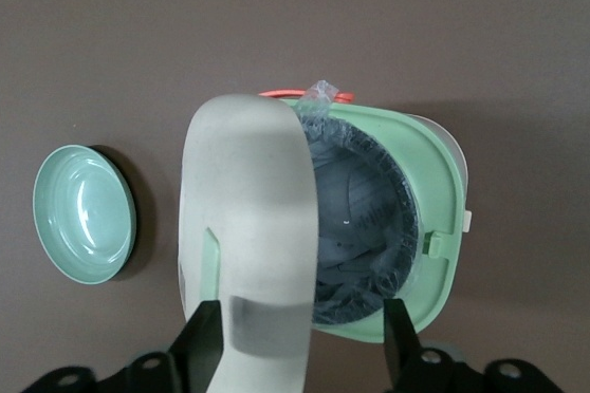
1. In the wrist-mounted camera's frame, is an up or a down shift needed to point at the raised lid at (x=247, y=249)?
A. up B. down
A.
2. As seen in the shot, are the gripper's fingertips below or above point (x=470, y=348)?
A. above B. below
A.
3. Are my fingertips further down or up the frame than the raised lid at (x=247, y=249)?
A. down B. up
A.
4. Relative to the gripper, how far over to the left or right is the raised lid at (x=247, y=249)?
Left by 0.020 m.
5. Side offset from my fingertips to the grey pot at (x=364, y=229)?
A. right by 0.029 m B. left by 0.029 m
A.
